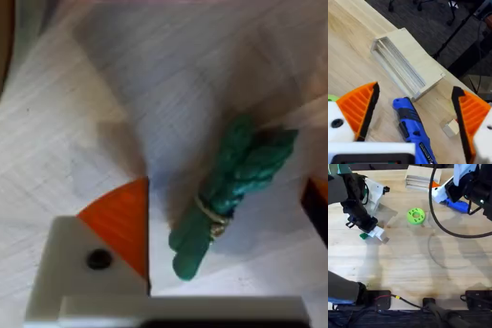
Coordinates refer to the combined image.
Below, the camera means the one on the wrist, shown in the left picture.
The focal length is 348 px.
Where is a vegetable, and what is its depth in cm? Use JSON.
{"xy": [226, 191], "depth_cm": 17.5}
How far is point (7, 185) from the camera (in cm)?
20.4
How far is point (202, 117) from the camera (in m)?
0.175
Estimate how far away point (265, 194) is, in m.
0.202
